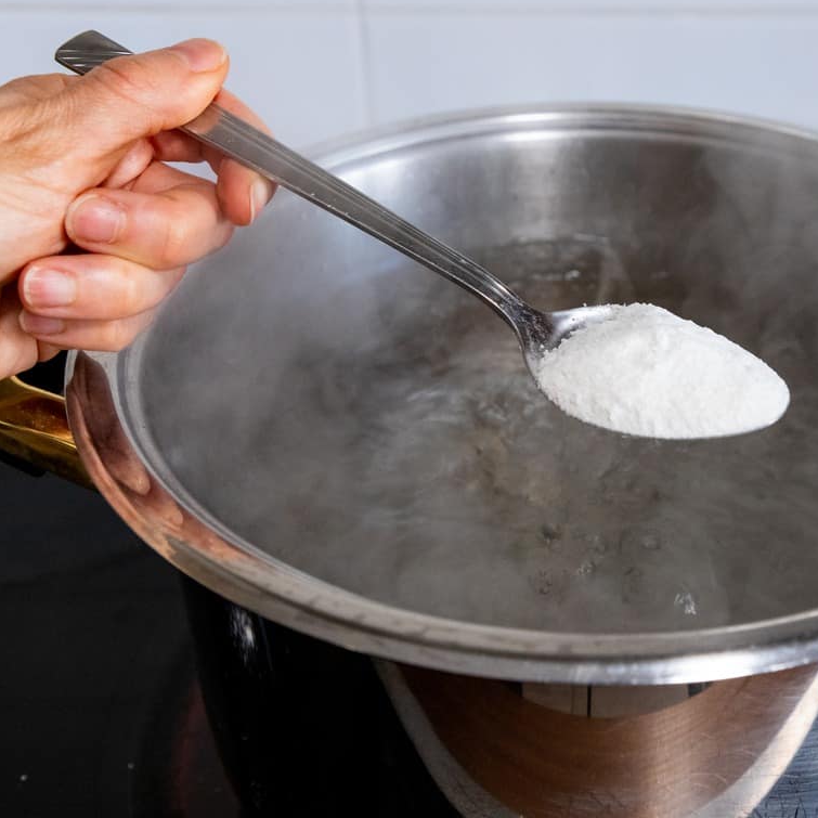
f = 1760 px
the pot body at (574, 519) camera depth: 48.5 centimeters
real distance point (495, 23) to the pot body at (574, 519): 25.1 centimeters
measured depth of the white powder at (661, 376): 46.2 centimeters
